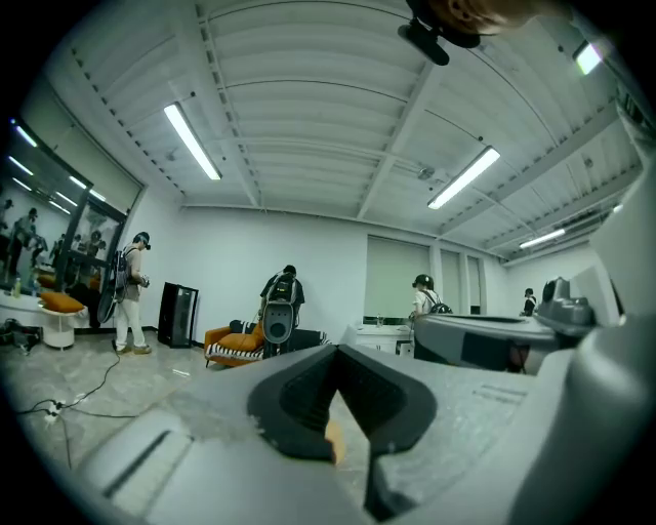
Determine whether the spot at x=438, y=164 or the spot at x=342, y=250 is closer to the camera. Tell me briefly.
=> It looks like the spot at x=438, y=164 is nearer.
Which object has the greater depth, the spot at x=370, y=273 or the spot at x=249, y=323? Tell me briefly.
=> Probably the spot at x=370, y=273.
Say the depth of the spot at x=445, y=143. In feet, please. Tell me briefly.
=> Looks like 3.8 feet.
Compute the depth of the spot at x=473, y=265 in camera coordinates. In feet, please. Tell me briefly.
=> About 10.6 feet from the camera.
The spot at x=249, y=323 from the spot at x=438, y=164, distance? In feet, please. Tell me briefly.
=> roughly 11.1 feet
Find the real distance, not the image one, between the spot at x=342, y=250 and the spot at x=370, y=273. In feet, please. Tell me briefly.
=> 2.1 feet
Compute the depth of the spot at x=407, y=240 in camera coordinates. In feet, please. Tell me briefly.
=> Maybe 9.5 feet.
